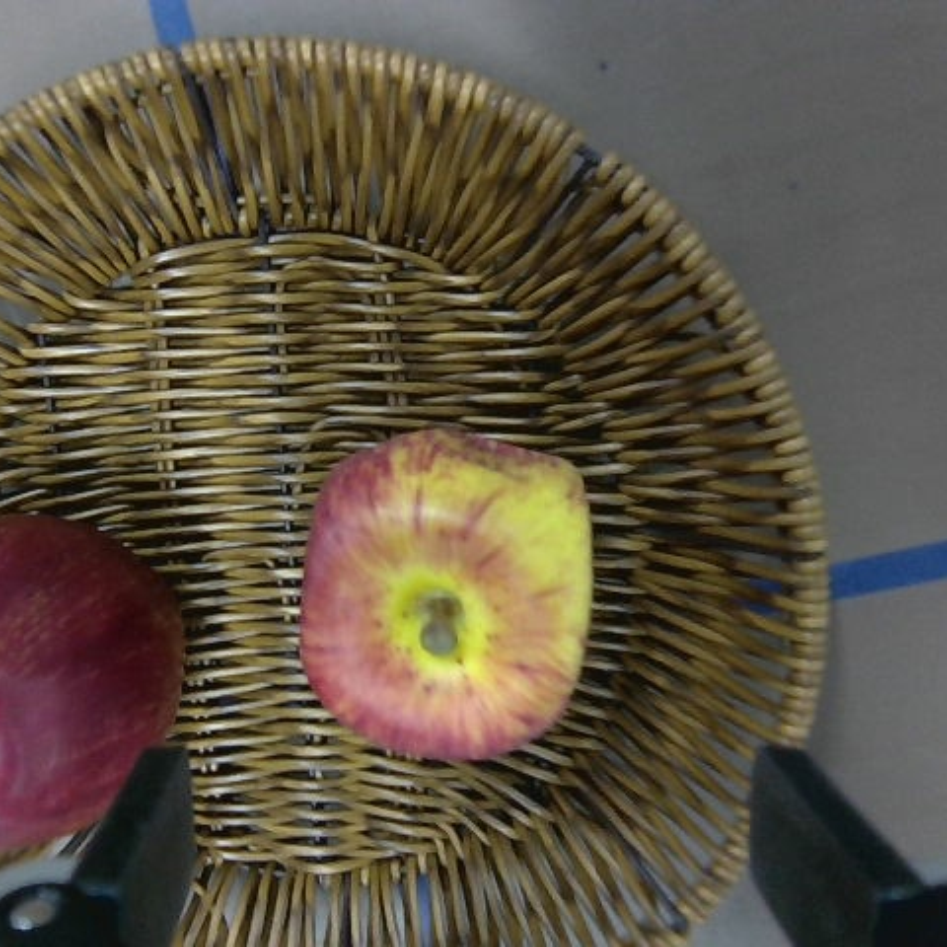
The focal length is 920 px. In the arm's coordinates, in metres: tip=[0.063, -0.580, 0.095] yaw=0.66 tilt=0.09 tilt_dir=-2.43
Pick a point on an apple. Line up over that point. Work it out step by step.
Apple: pixel (446, 581)
Spot straight below the gripper: (458, 649)
Offset right in the picture ~ -0.002 m
Offset up in the picture ~ 0.014 m
Picture right, in the arm's axes = (cos(yaw), sin(yaw)) = (cos(0.66), sin(0.66)) = (0.790, 0.613)
Picture up, in the arm's axes = (-sin(yaw), cos(yaw)) = (-0.613, 0.790)
Move = offset right * picture right + offset up * picture up = -0.002 * (0.790, 0.613) + 0.014 * (-0.613, 0.790) = (-0.010, 0.010) m
Target = tip + move = (0.063, -0.580) + (-0.010, 0.010) = (0.053, -0.570) m
Length of the move = sqrt((-0.010)**2 + 0.010**2) = 0.014 m
Lined up to begin with (within 0.02 m)? 0.014 < 0.02, so yes
